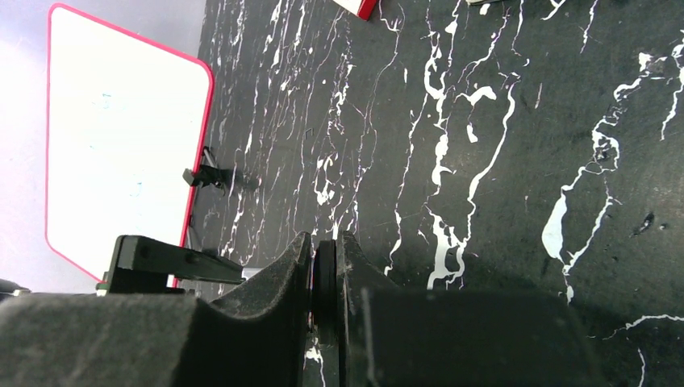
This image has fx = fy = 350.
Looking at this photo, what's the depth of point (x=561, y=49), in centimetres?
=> 15.2 cm
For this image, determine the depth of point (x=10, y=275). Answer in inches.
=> 26.4 in
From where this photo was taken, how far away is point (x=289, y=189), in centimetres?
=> 34.2 cm
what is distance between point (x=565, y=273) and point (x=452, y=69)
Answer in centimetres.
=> 12.2 cm
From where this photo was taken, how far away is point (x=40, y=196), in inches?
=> 26.4 in
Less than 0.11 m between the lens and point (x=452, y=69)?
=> no
